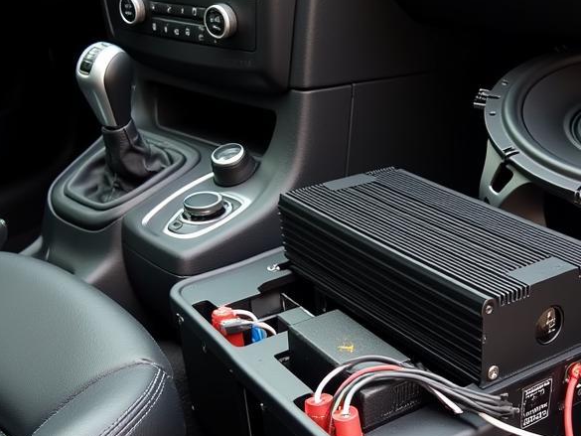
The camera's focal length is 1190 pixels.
what is distance of the gear shift lever at (117,121) to the camera

1.32 m

